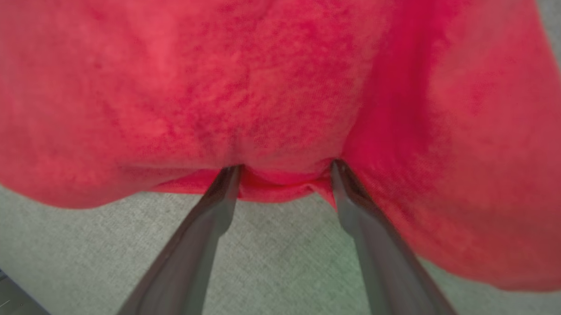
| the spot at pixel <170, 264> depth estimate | 61 millimetres |
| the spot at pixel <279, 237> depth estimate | 100 millimetres |
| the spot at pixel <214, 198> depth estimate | 84 millimetres |
